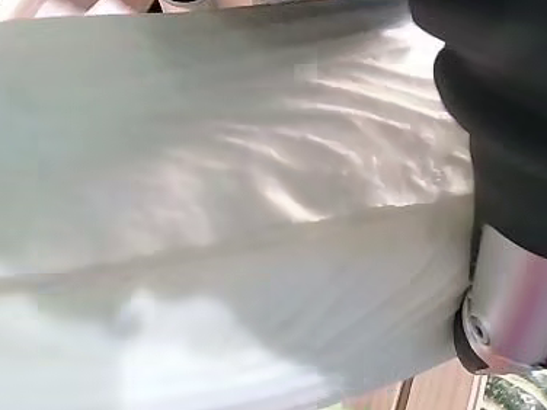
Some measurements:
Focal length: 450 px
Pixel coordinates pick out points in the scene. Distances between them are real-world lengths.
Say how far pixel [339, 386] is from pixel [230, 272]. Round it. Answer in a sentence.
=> The estimated distance from pixel [230, 272] to pixel [339, 386] is 4 centimeters.
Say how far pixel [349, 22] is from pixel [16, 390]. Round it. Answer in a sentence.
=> The estimated distance from pixel [16, 390] to pixel [349, 22] is 10 centimeters.
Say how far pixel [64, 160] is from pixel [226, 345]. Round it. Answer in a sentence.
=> The estimated distance from pixel [226, 345] to pixel [64, 160] is 5 centimeters.
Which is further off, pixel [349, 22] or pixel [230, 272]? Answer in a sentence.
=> Between pixel [349, 22] and pixel [230, 272], the object deeper in the scene is pixel [349, 22].
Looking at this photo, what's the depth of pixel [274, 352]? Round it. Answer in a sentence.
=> Pixel [274, 352] is at a depth of 9 centimeters.
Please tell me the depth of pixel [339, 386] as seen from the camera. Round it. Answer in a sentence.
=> The z-distance from the camera to pixel [339, 386] is 10 centimeters.
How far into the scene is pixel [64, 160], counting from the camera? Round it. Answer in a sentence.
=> In camera coordinates, pixel [64, 160] has a depth of 9 centimeters.
